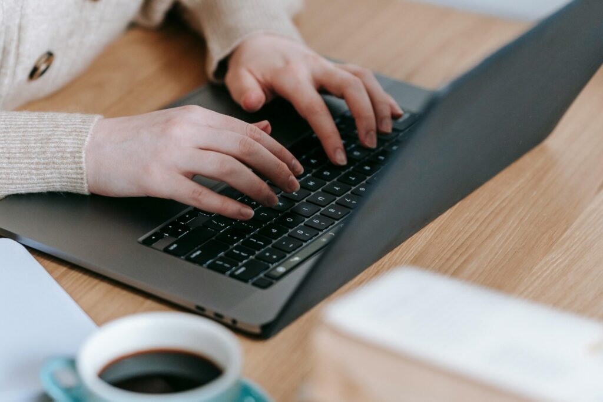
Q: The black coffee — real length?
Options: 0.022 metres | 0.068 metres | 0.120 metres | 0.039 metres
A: 0.068 metres
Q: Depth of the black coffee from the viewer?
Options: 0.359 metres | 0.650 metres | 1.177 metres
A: 0.650 metres
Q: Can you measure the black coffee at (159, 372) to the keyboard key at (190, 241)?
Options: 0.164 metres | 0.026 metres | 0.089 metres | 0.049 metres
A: 0.164 metres
